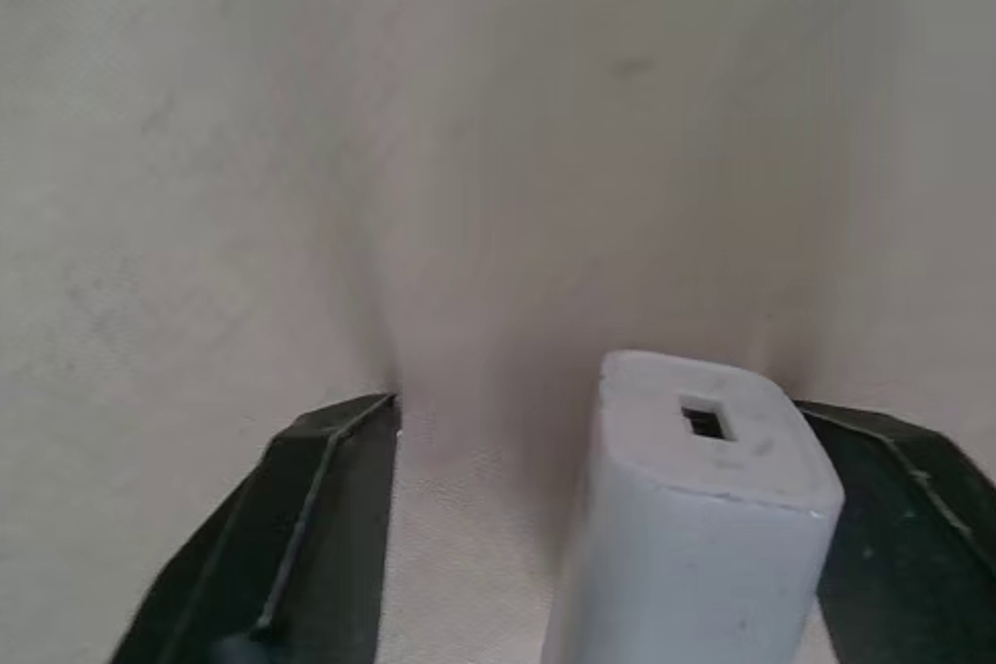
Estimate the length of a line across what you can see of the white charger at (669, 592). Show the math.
Actual size ≈ 2.3 cm
Endpoints: (571, 573), (805, 620)
Apparent size = √((805 - 571)² + (620 - 573)²) = 239 px
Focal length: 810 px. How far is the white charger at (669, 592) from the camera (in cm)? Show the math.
Distance = focal length × actual size / apparent size = 810 × 2.3 / 239 = 7.8 cm
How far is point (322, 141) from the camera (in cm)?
10.1
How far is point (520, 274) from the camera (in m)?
0.104
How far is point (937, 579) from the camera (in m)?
0.070
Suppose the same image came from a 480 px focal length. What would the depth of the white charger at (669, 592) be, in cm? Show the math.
Distance = focal length × actual size / apparent size = 480 × 2.3 / 239 = 4.6 cm
